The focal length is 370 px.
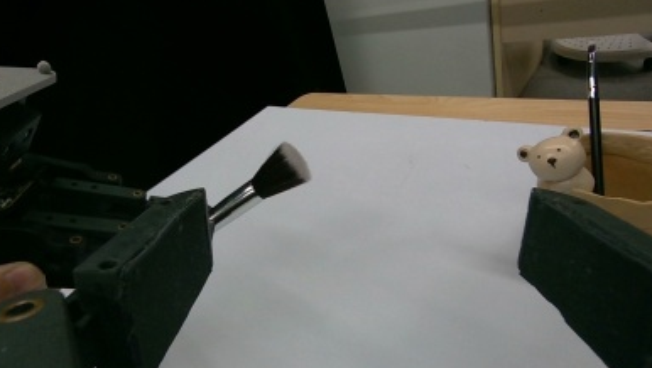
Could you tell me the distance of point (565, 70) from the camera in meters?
1.658

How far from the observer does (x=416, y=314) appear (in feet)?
0.844

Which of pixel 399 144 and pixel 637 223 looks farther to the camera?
pixel 399 144

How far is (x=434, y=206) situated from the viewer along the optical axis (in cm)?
33.8

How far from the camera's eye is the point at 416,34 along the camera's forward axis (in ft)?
4.950

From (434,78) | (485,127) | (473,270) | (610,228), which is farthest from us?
(434,78)

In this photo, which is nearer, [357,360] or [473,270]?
[357,360]

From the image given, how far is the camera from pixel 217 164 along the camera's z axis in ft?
1.816

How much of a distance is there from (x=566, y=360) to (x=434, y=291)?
0.286 feet

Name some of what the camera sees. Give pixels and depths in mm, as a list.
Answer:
- cup (651, 189): 225 mm
- thin dark stick (597, 107): 228 mm

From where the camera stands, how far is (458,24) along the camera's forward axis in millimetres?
1386

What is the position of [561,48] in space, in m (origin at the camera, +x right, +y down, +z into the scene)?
(1.082, -0.624, 1.652)

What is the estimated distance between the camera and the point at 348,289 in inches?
11.54

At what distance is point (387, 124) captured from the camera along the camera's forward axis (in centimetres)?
49.6

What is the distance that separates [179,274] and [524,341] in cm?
22.1

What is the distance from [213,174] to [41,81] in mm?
348

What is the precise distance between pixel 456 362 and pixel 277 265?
17.4 cm

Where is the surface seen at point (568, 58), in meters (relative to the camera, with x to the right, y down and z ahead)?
(1.099, -0.571, 1.630)
